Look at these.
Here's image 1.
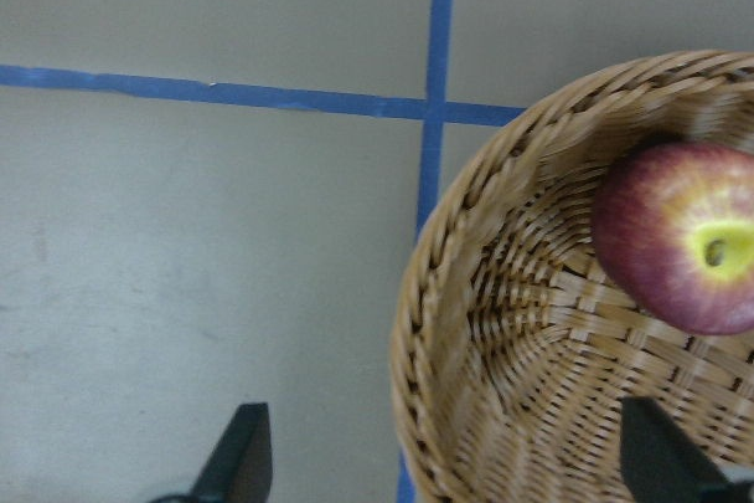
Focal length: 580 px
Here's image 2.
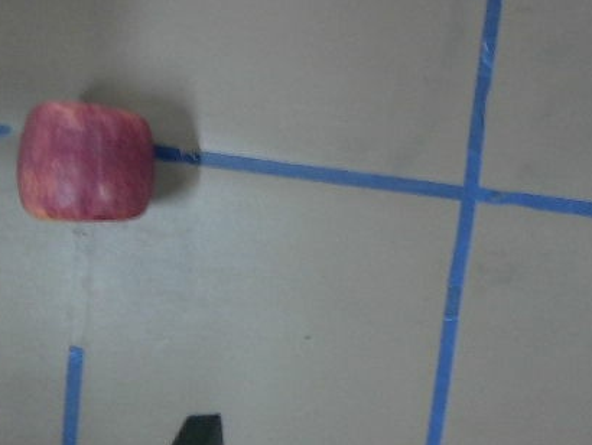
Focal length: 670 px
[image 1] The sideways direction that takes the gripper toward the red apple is right.
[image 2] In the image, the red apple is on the left.
